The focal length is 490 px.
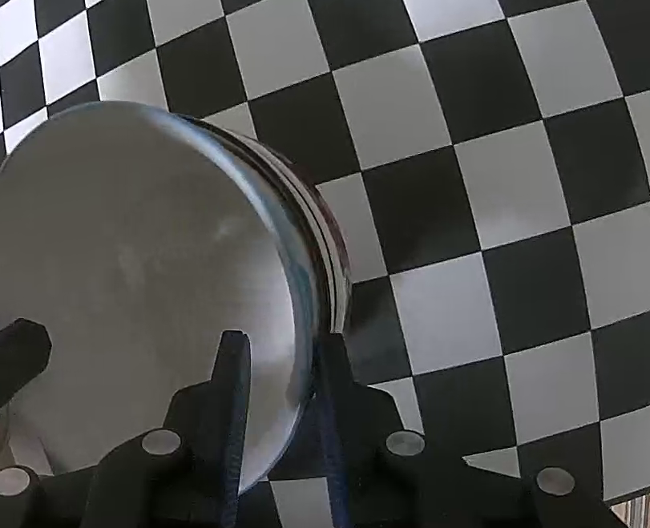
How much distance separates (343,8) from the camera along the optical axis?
0.616 feet

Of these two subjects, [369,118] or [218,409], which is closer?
[218,409]

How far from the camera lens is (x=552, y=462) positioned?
190 mm

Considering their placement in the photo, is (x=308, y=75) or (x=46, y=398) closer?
(x=46, y=398)

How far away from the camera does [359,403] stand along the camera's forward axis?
9.6 cm

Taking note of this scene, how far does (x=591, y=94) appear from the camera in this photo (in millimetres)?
168

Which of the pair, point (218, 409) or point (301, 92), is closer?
point (218, 409)

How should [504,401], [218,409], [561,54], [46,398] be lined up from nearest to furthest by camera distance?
1. [218,409]
2. [46,398]
3. [561,54]
4. [504,401]

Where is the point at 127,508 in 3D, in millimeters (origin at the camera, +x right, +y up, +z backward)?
(-28, -37, -62)

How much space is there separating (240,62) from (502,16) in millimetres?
114

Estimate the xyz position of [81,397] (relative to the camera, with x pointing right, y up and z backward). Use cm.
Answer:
(-8.0, -4.6, -14.7)

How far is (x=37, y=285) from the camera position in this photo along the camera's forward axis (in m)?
0.145

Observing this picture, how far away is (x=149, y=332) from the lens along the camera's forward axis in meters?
0.161

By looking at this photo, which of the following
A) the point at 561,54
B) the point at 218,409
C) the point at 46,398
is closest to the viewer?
the point at 218,409

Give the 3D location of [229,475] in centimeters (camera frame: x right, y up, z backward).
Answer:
(-1.5, -3.6, -7.6)

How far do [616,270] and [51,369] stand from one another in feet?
0.697

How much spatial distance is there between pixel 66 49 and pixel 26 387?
18.3cm

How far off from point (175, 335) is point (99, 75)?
14.8 cm

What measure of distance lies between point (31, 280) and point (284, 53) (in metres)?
0.136

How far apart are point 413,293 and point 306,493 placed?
0.109 meters

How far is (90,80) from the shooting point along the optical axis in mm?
221

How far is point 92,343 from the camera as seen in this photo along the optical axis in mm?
155

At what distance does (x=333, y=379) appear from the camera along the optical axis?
10.3cm
